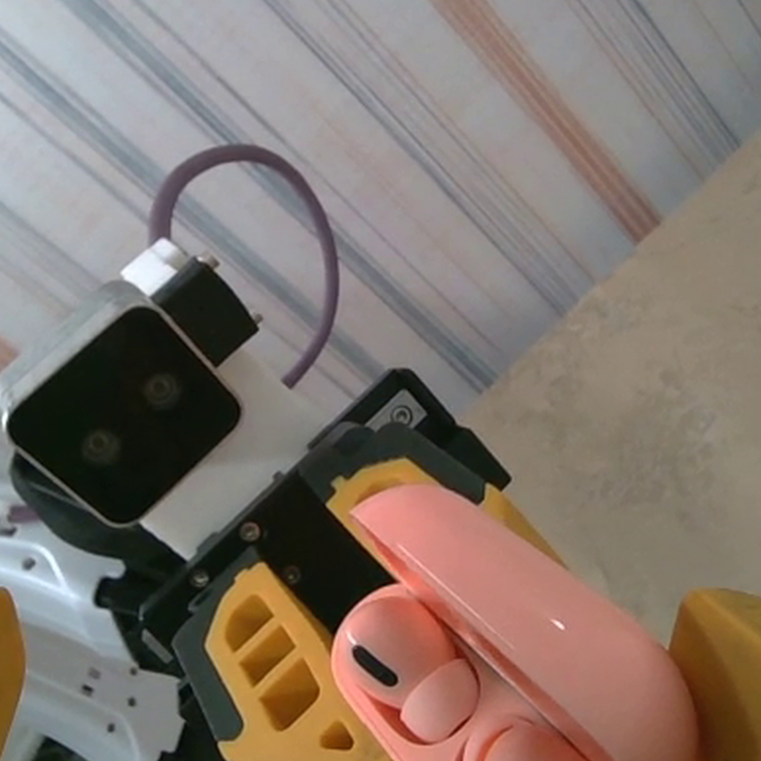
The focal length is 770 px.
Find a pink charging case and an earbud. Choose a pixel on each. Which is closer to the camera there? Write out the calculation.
Pink charging case: pixel (563, 659), depth ≈ 8.5 cm
Earbud: pixel (410, 665), depth ≈ 10.8 cm
Comparison: 8.5 < 10.8
Closer: pink charging case
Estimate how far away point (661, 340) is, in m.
0.613
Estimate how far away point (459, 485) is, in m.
0.151
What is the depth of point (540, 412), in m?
0.667
